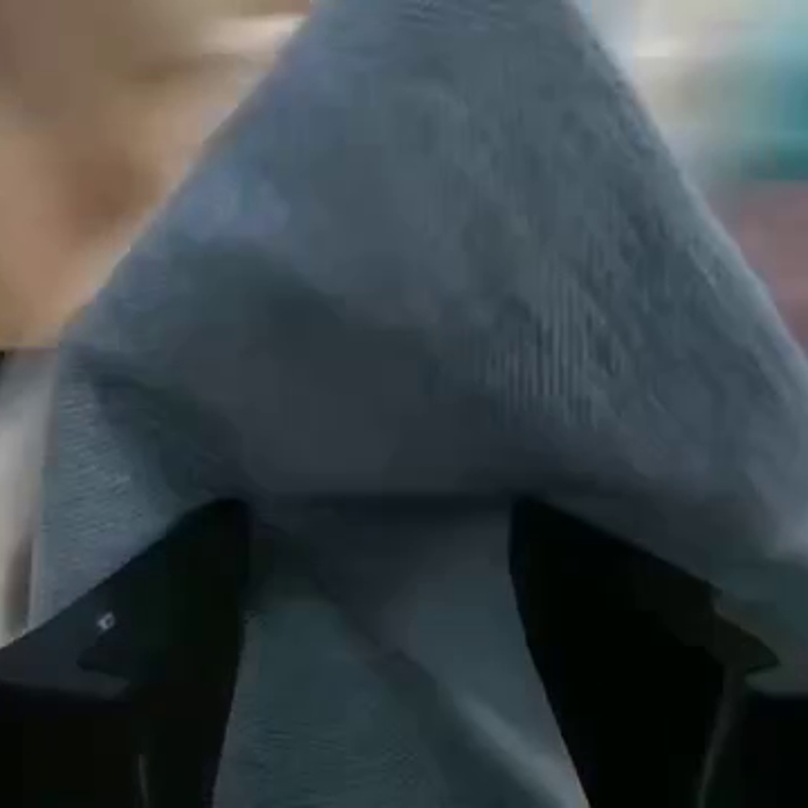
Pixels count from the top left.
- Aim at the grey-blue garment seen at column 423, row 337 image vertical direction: up
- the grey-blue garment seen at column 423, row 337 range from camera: 4 in
